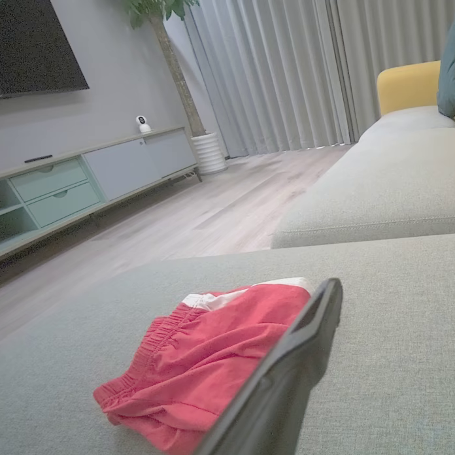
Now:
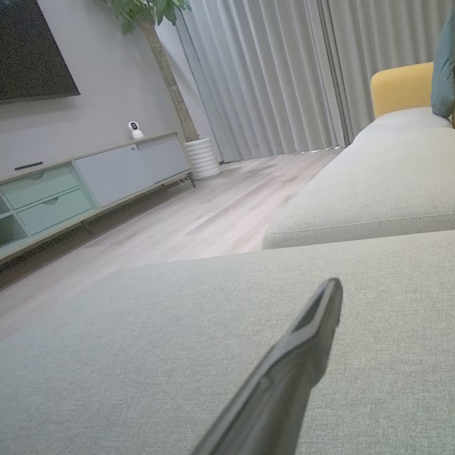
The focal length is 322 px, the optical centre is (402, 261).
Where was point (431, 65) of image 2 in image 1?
[437, 65]
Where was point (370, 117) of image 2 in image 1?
[376, 115]
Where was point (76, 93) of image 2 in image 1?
[85, 87]
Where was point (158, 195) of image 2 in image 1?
[165, 189]
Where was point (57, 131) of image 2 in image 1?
[66, 124]
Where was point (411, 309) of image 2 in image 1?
[418, 311]
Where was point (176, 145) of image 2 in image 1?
[183, 140]
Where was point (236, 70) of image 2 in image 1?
[244, 66]
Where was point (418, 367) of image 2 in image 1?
[424, 365]
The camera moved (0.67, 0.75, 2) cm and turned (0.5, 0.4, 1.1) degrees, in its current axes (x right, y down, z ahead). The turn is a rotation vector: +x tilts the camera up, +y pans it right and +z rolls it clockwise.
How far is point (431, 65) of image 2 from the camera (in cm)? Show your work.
Same point in image 1: (437, 65)
Lens distortion: small
With the camera's turn undone = (437, 65) rotated by (-0.5, -0.4, -1.1) degrees = (431, 68)
Shift in y = 68 − 65 = 3 px, too small to triangulate
Depth ≈ 251.8 cm
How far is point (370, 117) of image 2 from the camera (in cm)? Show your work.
Same point in image 1: (376, 115)
Lens distortion: small
With the camera's turn undone = (376, 115) rotated by (-0.5, -0.4, -1.1) degrees = (371, 119)
Shift in y = 119 − 117 = 2 px, too small to triangulate
Depth ≈ 361.0 cm
